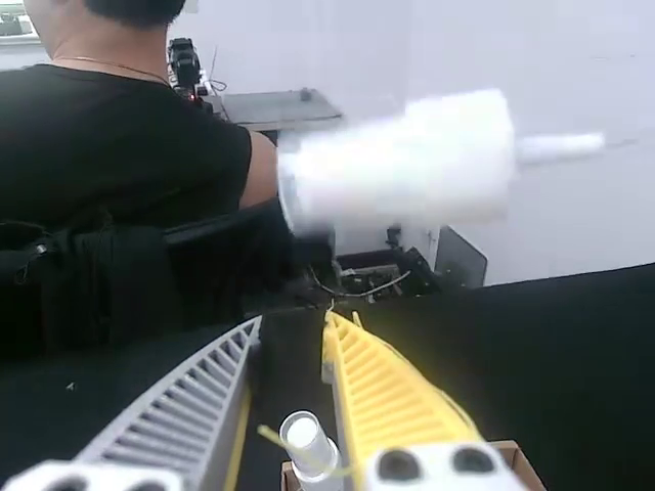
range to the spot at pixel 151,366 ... 0.48 m.
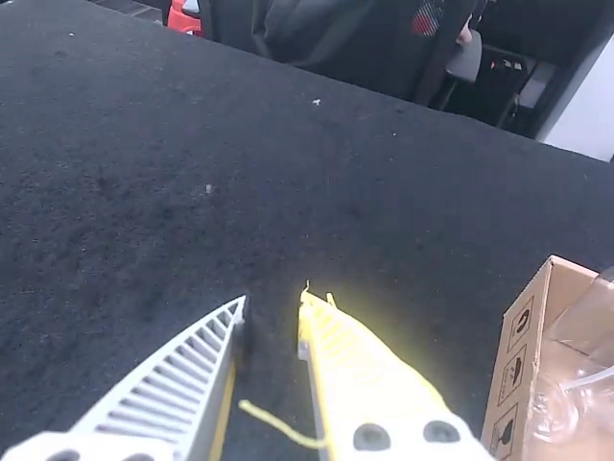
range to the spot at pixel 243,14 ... 0.61 m.
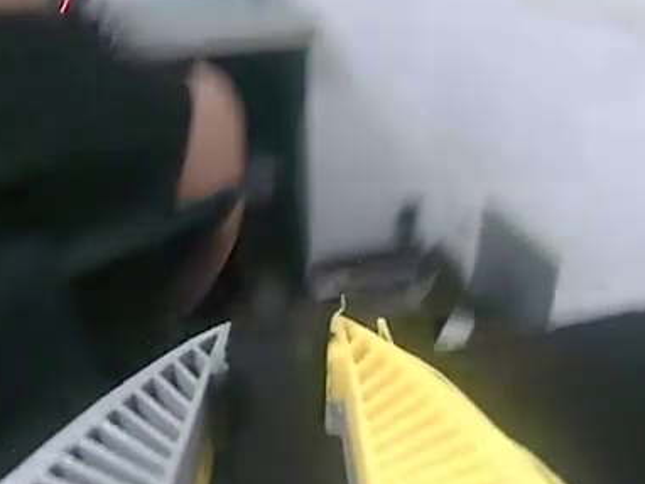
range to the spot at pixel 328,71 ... 1.71 m.
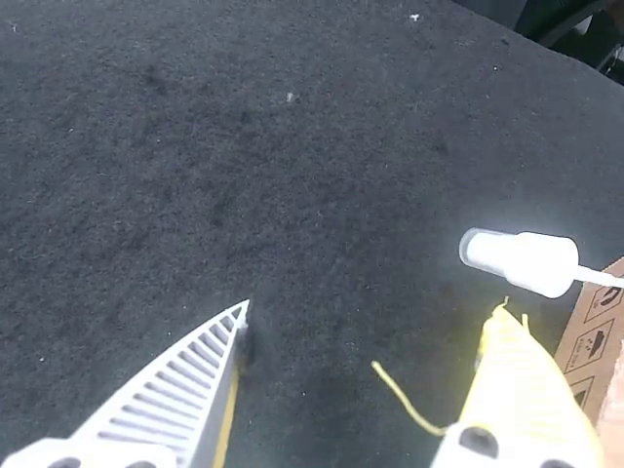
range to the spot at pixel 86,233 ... 0.21 m.
